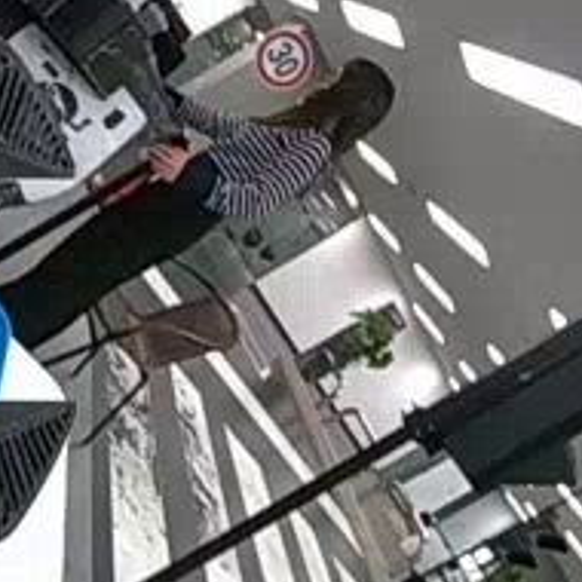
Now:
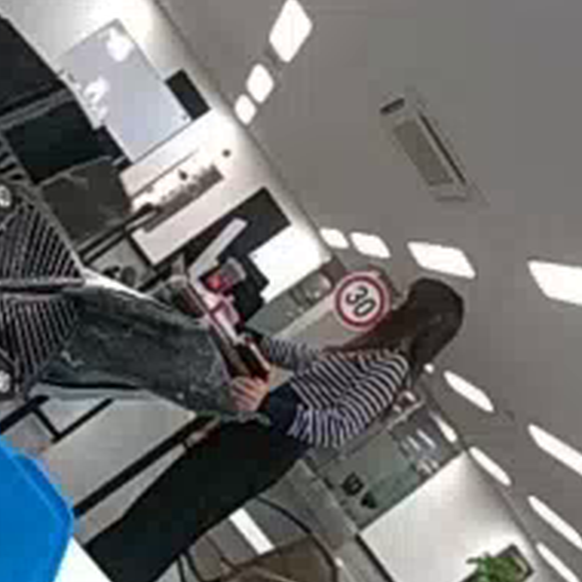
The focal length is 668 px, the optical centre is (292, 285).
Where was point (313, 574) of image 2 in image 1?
[216, 328]
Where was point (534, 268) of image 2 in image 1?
[465, 48]
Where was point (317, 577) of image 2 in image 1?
[218, 331]
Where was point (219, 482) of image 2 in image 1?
[131, 241]
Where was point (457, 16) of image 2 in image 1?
out of view
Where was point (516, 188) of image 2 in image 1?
out of view
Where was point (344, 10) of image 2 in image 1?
out of view
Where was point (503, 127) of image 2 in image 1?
out of view
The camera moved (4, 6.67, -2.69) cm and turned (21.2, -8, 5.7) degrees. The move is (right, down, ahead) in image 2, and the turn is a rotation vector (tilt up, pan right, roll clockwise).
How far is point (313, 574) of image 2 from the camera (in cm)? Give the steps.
Match in image 1: (216, 328)
Lens distortion: small
Corrected for the turn = (216, 328) rotated by (-21.2, 8, -5.7) degrees = (326, 597)
Disparity in y = 597 − 574 = 23 px
Pixels from centre = 597 − 285 = 312 px
Depth = (focal length × move down − pixels from centre × move ahead) ÷ disparity = (668 × 6.67 − 312 × (-2.69)) ÷ 23 = (4455.56 − (-839.28)) ÷ 23 = 5294.84 ÷ 23 = 230.2 cm
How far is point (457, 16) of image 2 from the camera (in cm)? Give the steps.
Match in image 1: out of view, so can't triangulate
Depth by eye ≈ 325.9 cm
